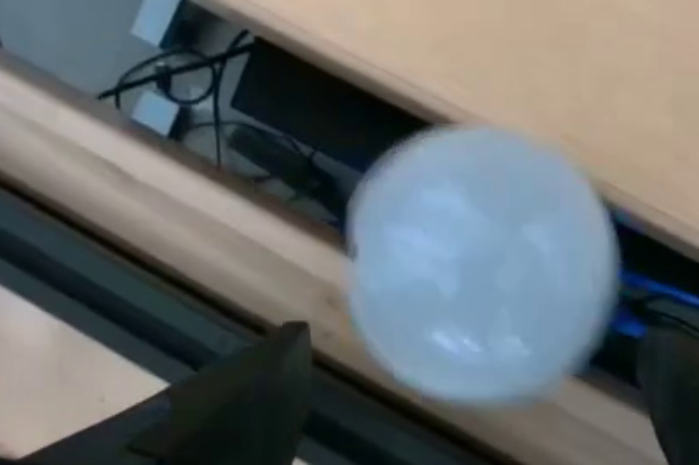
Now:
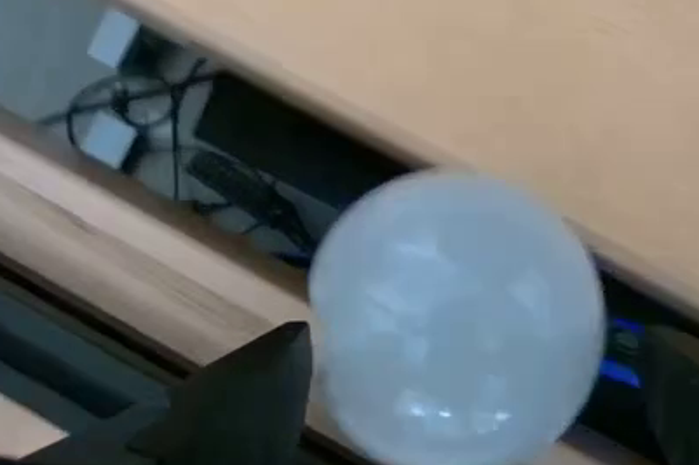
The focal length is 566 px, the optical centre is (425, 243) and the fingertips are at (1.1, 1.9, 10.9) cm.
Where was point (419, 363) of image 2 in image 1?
[440, 301]
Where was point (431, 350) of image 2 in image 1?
[450, 290]
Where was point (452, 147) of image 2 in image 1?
[472, 107]
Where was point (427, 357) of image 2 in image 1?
[447, 296]
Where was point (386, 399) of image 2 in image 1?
[412, 334]
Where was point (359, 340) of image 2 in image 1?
[391, 279]
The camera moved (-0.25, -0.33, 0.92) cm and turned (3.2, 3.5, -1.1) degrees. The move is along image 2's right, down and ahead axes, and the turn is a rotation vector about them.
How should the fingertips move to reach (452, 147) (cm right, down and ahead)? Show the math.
Same point in image 1: (472, 107)
Lens distortion: small
Without the rotation = (472, 107) rotated by (-3.2, -3.5, 1.1) degrees = (439, 141)
Disparity in x = 439 − 452 = -13 px
Pixels from centre = 439 − 425 = 14 px
Depth = (focal length × move right − pixels from centre × move ahead) ÷ disparity = (566 × (-0.25) − 14 × 0.92) ÷ (-13) = (-141.5 − 12.88) ÷ (-13) = -154.38 ÷ (-13) = 11.9 cm
Right of the camera = (x − centre x) × depth ÷ focal length = (452 − 425) × 11.9 ÷ 566 = 0.6 cm
Down from the camera = (y − centre y) × depth ÷ focal length = (147 − 243) × 11.9 ÷ 566 = -2.0 cm
From the fingertips = (right, down, depth) − fingertips = (0.6, -2.0, 11.9) − (1.1, 1.9, 10.9) = (-0.5, -3.9, 1.0) cm
If I closed now, would that point be between the fingertips? no
